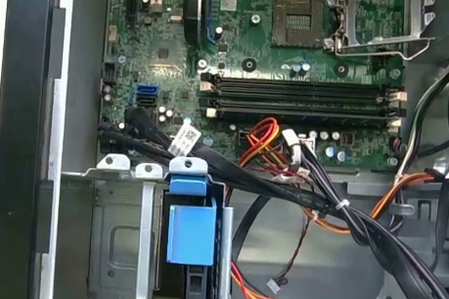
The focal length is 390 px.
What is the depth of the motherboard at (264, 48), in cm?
30.9
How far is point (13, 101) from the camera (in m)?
0.163
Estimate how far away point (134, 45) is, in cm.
32.2
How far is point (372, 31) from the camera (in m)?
0.315
